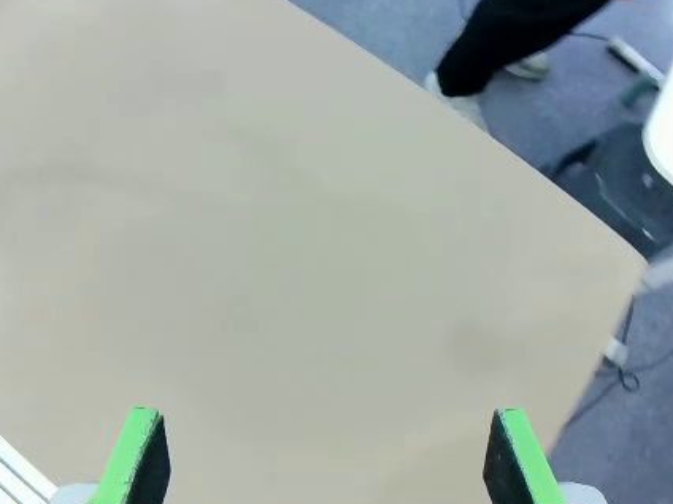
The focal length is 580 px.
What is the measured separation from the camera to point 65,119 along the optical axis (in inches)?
23.57

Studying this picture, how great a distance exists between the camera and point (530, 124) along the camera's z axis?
5.550ft

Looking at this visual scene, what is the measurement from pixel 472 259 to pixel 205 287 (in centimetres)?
28.4

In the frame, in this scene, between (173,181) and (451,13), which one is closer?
(173,181)

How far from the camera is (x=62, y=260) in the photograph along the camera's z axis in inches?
22.06

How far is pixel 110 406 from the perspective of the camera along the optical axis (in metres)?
0.531

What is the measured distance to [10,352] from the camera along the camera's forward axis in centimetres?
53.0

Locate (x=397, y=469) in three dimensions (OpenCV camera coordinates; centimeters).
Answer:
(6.2, 21.9, 54.8)

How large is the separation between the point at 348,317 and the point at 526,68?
1421 mm

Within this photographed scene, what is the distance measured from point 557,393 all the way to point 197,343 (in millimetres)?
387

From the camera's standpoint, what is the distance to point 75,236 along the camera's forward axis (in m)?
0.568

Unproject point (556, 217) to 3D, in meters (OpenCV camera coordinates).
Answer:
(0.256, -0.040, 0.637)

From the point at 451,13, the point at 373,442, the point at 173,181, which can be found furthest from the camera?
the point at 451,13

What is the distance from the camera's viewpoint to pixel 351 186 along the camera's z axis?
615mm

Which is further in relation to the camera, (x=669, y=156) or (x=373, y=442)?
(x=669, y=156)

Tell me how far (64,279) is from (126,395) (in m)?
0.138

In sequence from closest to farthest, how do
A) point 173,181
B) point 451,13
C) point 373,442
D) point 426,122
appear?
point 373,442
point 173,181
point 426,122
point 451,13

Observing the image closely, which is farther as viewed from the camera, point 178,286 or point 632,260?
point 632,260

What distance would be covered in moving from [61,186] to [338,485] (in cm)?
43.3

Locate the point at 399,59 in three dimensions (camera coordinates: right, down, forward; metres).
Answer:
(0.193, -0.591, 1.691)

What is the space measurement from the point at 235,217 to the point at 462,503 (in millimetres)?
381

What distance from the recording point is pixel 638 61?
5.835 feet

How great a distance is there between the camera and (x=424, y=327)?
58.7cm
